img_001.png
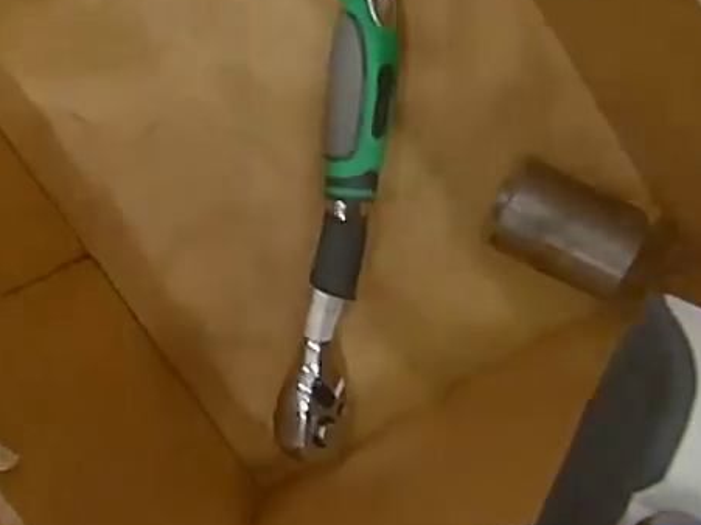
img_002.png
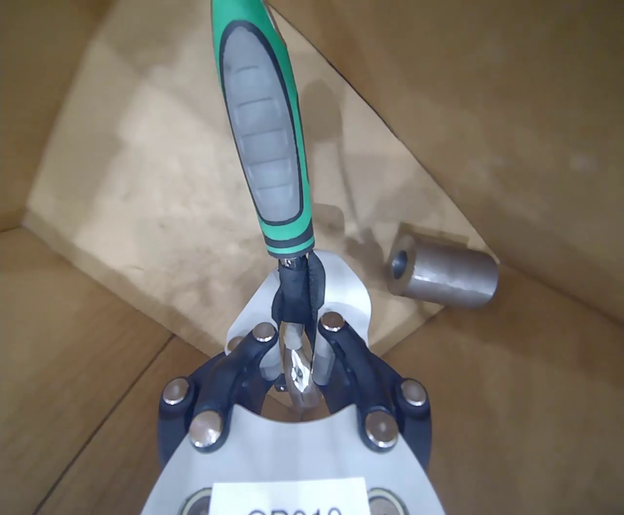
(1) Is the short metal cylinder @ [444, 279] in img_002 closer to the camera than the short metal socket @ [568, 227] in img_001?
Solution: Yes
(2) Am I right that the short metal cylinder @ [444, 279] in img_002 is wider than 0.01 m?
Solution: Yes
